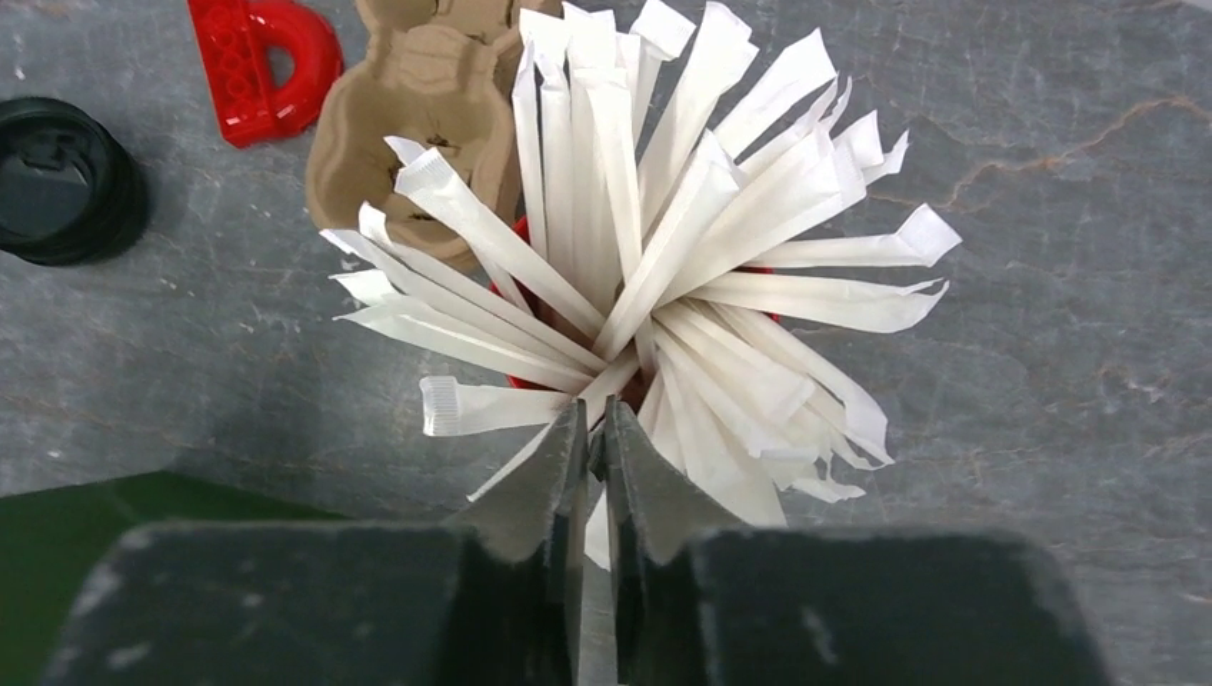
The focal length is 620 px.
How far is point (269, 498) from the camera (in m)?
0.385
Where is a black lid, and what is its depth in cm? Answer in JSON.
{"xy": [73, 193], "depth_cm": 36.3}
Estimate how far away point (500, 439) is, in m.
0.379
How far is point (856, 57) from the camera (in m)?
0.380
